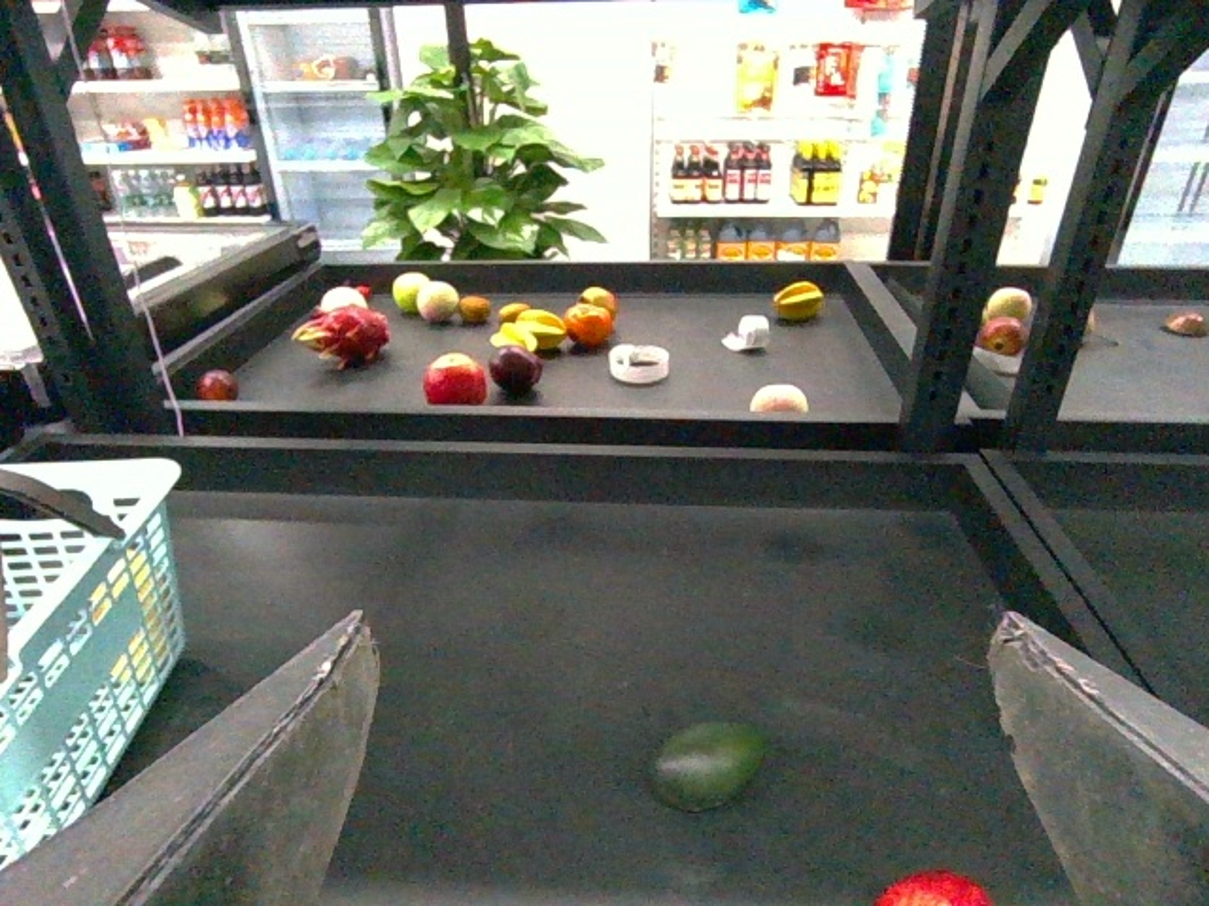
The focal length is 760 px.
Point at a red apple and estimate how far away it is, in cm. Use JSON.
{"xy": [456, 378], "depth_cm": 110.6}
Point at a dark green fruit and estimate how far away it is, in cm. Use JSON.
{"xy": [707, 763], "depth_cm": 54.6}
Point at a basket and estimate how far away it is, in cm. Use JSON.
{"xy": [89, 603], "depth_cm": 52.7}
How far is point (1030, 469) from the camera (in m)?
0.87
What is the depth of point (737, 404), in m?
1.14
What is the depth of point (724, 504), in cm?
90.8
